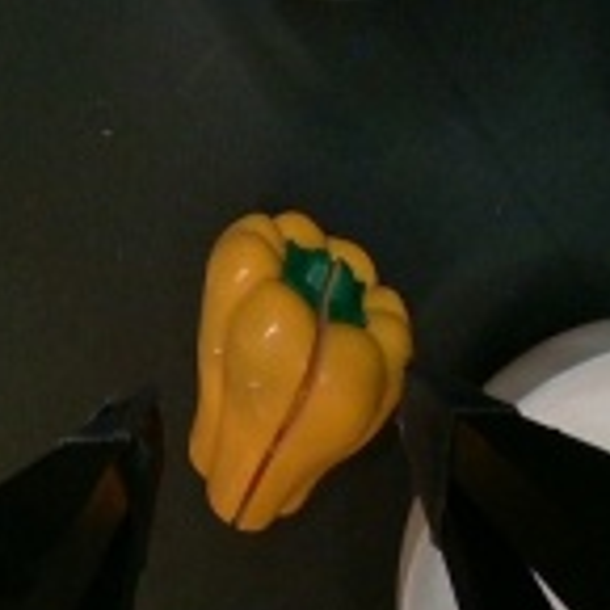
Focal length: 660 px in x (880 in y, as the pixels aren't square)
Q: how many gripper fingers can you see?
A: two
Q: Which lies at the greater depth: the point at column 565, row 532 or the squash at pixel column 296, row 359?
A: the squash at pixel column 296, row 359
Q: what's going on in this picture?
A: a shiny yellow-orange toy pepper with a green top and a split down its middle sits on a dark surface between two black gripper fingers, with part of a round white object at the right edge.
